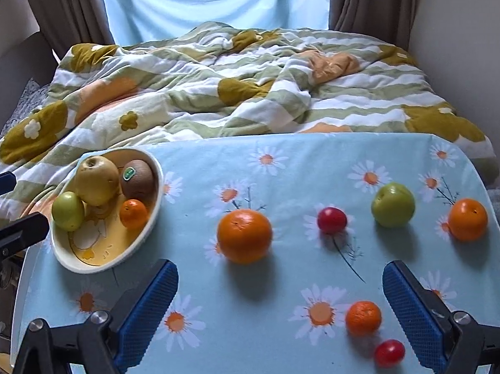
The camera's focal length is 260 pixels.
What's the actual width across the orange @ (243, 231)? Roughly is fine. Roughly 55 mm.
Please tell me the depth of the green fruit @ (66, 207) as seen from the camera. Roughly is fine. Roughly 260 mm.
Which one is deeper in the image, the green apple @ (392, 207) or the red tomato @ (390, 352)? The green apple.
